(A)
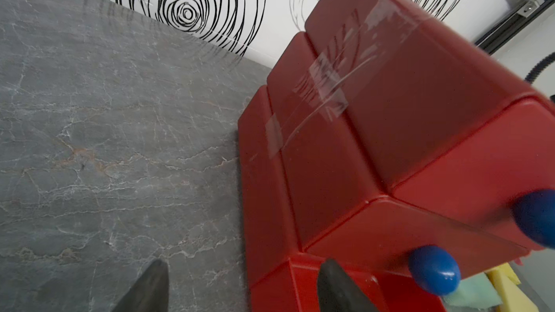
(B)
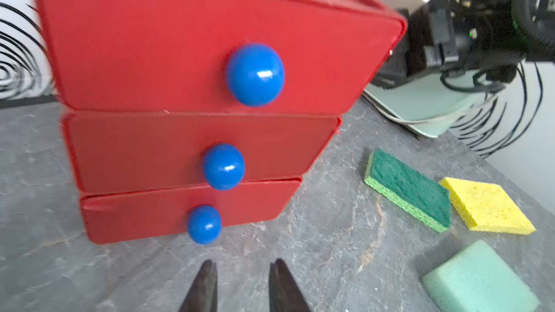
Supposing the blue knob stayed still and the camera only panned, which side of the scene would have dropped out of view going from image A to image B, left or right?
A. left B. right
A
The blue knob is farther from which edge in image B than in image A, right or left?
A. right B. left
A
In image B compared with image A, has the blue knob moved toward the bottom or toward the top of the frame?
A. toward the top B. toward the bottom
A
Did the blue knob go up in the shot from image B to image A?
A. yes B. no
B
